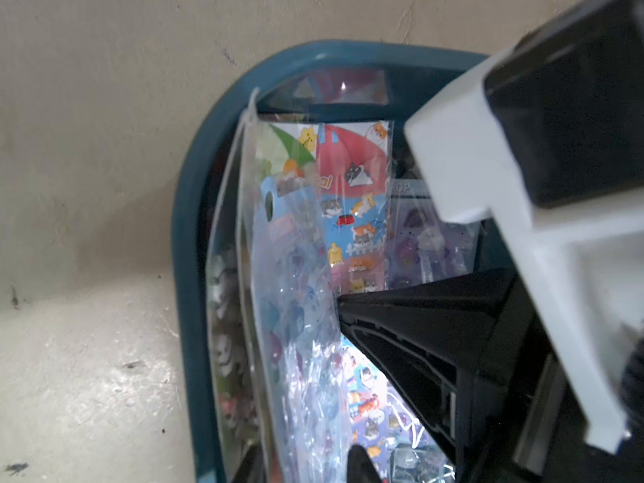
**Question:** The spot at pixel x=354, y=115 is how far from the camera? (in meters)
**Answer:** 0.149 meters

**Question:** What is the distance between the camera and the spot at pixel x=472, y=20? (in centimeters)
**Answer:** 19.5 centimeters

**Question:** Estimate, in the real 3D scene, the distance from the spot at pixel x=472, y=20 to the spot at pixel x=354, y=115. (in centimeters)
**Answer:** 10.1 centimeters

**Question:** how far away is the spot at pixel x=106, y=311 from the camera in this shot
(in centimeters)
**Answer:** 13.7 centimeters

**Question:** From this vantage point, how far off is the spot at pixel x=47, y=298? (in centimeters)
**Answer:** 12.7 centimeters

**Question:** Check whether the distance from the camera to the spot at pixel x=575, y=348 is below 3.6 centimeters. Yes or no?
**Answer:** No

